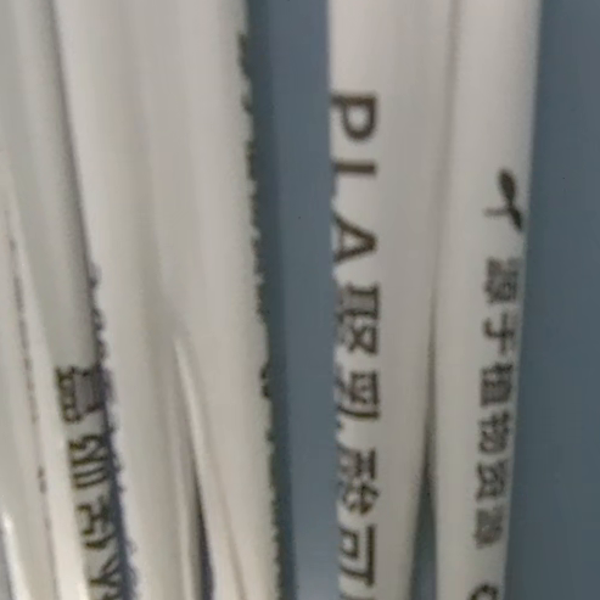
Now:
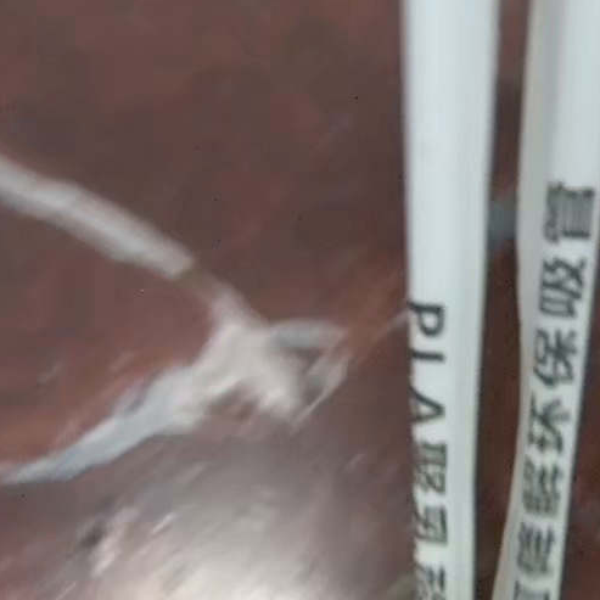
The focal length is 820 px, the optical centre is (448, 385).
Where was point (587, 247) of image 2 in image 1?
moved
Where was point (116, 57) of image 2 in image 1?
out of view
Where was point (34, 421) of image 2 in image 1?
out of view
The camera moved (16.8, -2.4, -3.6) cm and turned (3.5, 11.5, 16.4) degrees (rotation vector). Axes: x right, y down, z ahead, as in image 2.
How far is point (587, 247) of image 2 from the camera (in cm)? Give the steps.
Match in image 1: it moved, so can't triangulate
Estimated depth: about 10.0 cm
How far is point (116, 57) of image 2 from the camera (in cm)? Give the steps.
Match in image 1: out of view, so can't triangulate
Estimated depth: about 10.0 cm
